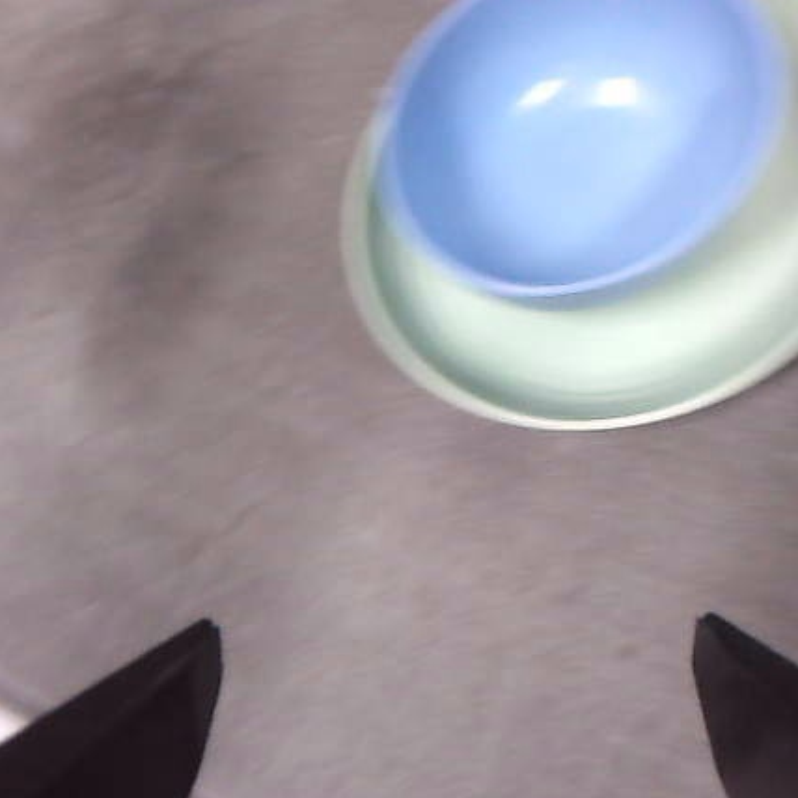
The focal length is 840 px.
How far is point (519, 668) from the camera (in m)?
0.298
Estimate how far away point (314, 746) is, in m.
0.310
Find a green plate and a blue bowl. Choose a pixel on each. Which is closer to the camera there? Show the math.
Green plate: at (709, 329), depth ≈ 31.2 cm
Blue bowl: at (573, 138), depth ≈ 35.2 cm
Comparison: 31.2 < 35.2
Closer: green plate
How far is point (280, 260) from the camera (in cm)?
37.4
